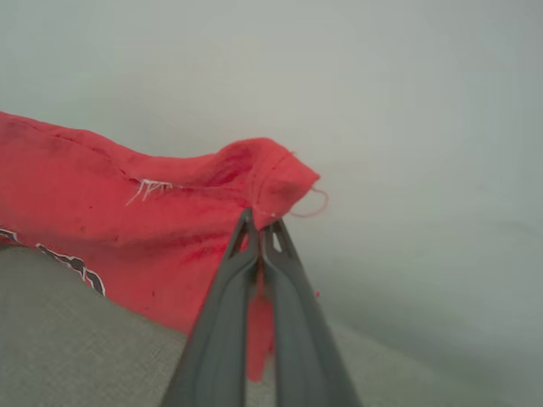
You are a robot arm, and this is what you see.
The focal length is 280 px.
Of the two, the surface at x=483, y=320 and the surface at x=530, y=97, the one nearest the camera is the surface at x=530, y=97.
Looking through the camera, the surface at x=411, y=311 is about 39.8 centimeters away.
The surface at x=330, y=245 sits 39.1 centimeters from the camera.
Looking through the camera, the surface at x=138, y=46 is about 33.3 centimeters away.
The picture puts the surface at x=376, y=373 at a depth of 24.1 centimeters.
Measured in 3D, the distance from the surface at x=376, y=373 to the surface at x=530, y=97 is 26.1 centimeters.
The depth at the surface at x=28, y=323 is 21.6 centimeters.
Between the surface at x=483, y=320 and the surface at x=330, y=245, the distance is 21.2 centimeters.
